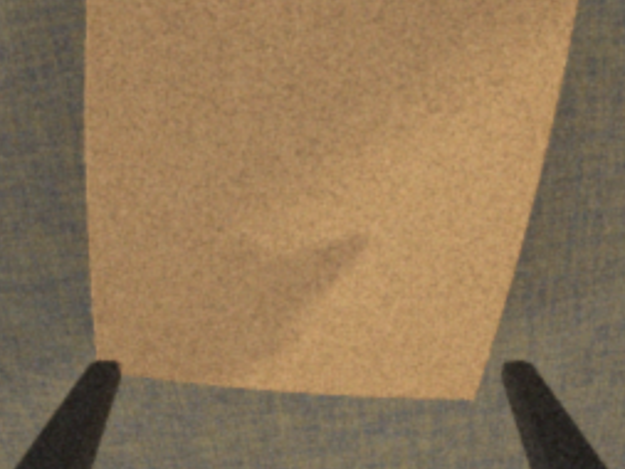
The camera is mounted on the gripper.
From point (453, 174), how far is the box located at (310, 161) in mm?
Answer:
The vector from point (453, 174) to the box located at (310, 161) has a length of 36 mm.
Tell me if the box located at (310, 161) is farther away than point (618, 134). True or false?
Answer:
False
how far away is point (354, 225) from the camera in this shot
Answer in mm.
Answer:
Relative to the camera, point (354, 225) sits at a depth of 165 mm.
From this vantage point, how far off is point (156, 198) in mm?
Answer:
The distance from the camera to point (156, 198) comes out to 161 mm.
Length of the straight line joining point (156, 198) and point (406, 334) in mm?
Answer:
The distance separating point (156, 198) and point (406, 334) is roughly 79 mm.
